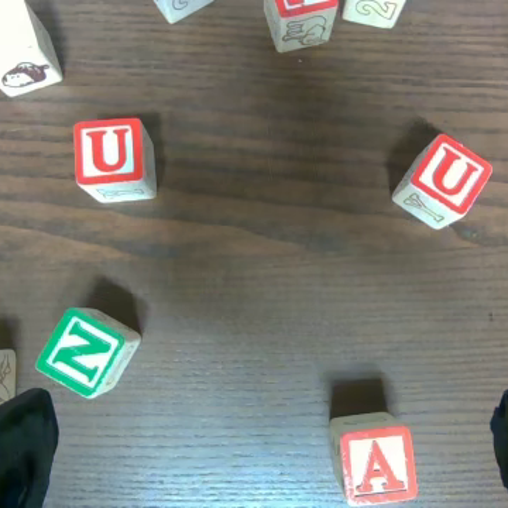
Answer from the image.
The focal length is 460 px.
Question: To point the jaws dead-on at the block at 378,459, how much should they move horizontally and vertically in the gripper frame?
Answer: Right 0.046 metres; down 0.088 metres

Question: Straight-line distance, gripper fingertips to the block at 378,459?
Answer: About 0.118 metres

